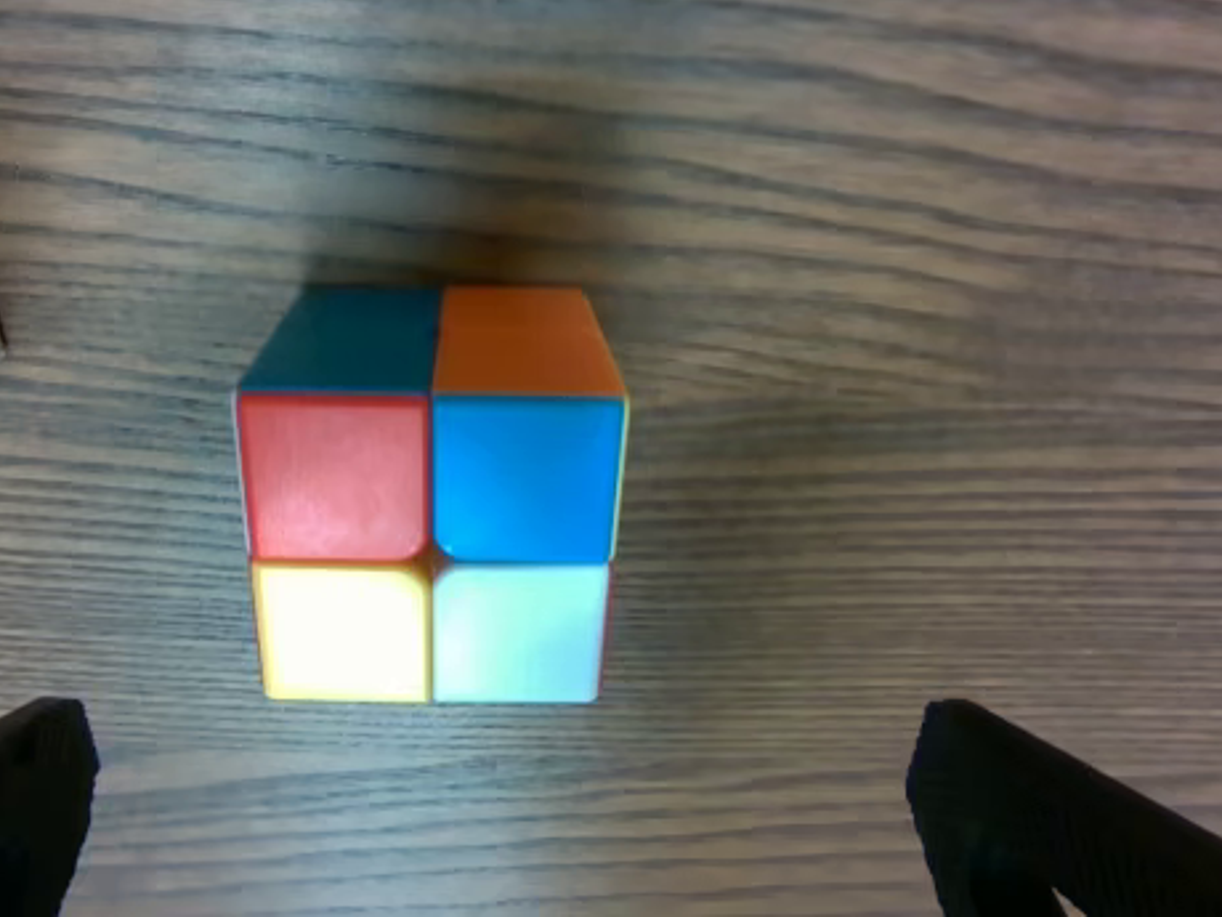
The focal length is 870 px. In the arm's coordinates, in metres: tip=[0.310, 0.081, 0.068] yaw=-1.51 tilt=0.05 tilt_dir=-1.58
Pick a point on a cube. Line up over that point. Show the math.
Cube: at (516, 612)
Going straight down, the gripper lands at: (480, 607)
Gap right in the picture ≈ 0.006 m
Gap up in the picture ≈ -0.001 m
Picture right, in the arm's axes = (cos(yaw), sin(yaw)) = (cos(-1.51), sin(-1.51)) = (0.061, -0.998)
Picture up, in the arm's axes = (-sin(yaw), cos(yaw)) = (0.998, 0.061)
Move = gap right * picture right + gap up * picture up = 0.006 * (0.061, -0.998) + (-0.001) * (0.998, 0.061) = (-0.001, -0.006) m
Target = tip + move = (0.310, 0.081) + (-0.001, -0.006) = (0.309, 0.075) m
Length of the move = sqrt((-0.001)^2 + (-0.006)^2) = 0.006 m
Lined up to begin with (within 0.02 m)? 0.006 < 0.02, so yes
